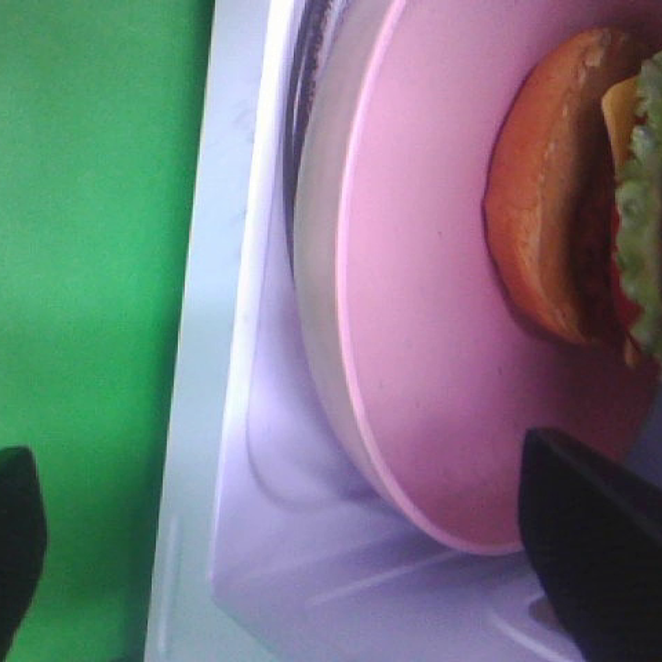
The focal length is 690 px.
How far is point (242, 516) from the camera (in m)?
0.19
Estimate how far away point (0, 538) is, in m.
0.11
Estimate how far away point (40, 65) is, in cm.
17.2
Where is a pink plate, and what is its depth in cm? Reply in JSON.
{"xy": [432, 379], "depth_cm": 22.0}
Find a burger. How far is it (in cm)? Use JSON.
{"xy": [597, 200], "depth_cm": 21.8}
